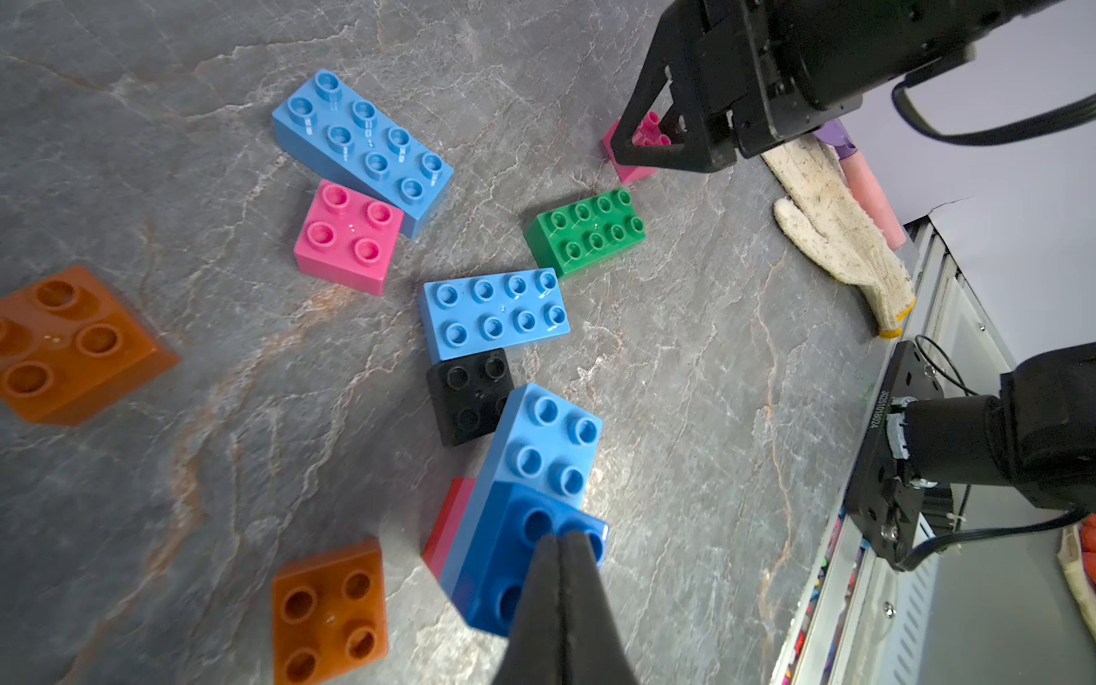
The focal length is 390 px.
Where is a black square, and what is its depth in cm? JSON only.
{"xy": [470, 381], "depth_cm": 16.0}
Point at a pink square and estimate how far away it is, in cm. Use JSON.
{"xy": [344, 248], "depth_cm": 15.0}
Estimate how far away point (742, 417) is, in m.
0.256
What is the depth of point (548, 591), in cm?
7.3
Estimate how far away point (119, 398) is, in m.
0.125
